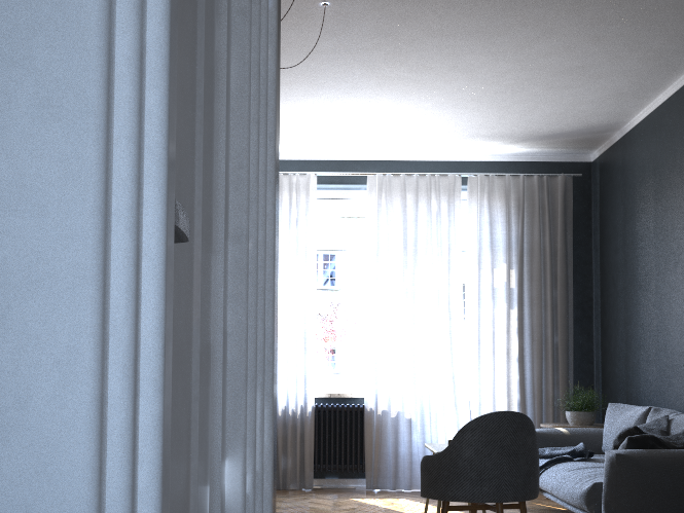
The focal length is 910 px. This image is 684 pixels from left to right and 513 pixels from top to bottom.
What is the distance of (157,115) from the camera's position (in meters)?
0.51

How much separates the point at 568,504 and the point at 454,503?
1738 millimetres

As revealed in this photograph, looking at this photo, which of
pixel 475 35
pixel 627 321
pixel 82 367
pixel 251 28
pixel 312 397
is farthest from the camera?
pixel 312 397

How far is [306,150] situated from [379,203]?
0.82m

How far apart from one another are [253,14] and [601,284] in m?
6.98

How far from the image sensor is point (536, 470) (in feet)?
15.1

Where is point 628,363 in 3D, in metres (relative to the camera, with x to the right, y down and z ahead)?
(2.27, 0.85, 7.19)

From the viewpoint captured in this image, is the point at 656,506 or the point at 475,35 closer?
the point at 656,506

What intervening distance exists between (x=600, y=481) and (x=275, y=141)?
406 cm

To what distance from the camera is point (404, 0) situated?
5.02 metres

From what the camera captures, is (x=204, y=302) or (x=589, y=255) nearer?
(x=204, y=302)

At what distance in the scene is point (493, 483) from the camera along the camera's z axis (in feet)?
14.6

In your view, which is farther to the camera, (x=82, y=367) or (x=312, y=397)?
(x=312, y=397)

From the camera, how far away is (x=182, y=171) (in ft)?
3.78

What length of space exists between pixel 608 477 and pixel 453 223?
368cm

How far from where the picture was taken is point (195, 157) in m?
1.26

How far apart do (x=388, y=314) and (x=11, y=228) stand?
24.8ft

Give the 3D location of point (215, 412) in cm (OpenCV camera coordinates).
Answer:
(-19, 23, 133)

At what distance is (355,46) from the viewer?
5701mm

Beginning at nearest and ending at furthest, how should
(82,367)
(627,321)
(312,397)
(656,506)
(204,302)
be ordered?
(82,367)
(204,302)
(656,506)
(627,321)
(312,397)

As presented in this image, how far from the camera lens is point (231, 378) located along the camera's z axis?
1391 millimetres

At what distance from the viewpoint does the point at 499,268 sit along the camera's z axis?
8022 mm

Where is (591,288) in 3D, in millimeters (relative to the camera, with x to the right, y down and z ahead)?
(2253, 289, 8223)
